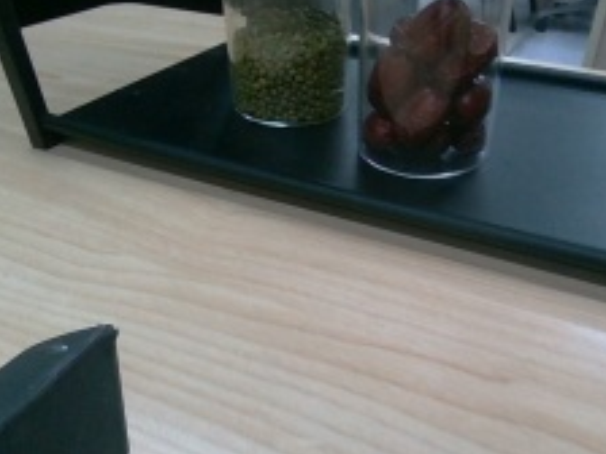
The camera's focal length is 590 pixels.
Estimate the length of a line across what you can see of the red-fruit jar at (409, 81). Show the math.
Real span ≈ 5.9 cm
Edge pixels: (361, 81), (496, 81)
Span in pixels = 496 - 361 = 135 px
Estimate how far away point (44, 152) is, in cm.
30.4
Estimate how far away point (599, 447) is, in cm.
16.2
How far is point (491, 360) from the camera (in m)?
0.189
